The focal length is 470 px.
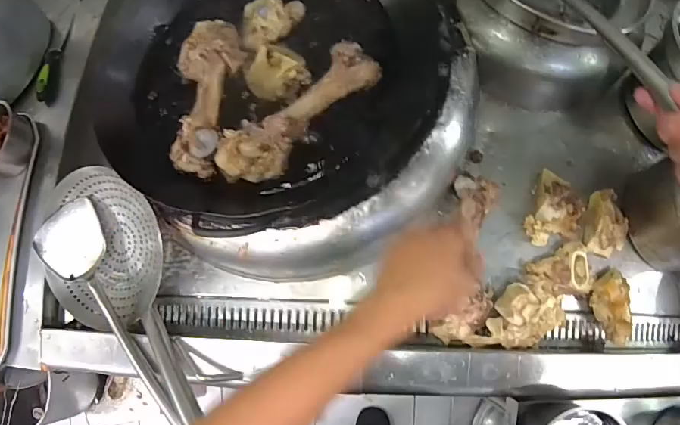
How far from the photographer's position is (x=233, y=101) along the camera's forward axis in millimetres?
594

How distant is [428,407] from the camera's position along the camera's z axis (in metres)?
1.320

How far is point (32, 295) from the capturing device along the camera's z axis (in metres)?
0.626

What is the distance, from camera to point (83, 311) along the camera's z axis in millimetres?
647

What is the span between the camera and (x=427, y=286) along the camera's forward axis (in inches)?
15.34

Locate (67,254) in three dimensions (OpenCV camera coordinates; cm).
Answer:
(-42.8, 4.5, 64.1)

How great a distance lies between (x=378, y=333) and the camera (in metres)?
0.374

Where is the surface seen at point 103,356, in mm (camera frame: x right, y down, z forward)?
(-359, 198, 609)

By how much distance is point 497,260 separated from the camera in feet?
2.204

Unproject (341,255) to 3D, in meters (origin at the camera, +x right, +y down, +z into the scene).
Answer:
(0.002, 0.058, 0.628)

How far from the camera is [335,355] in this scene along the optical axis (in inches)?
14.50

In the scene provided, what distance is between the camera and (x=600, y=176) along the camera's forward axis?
688mm
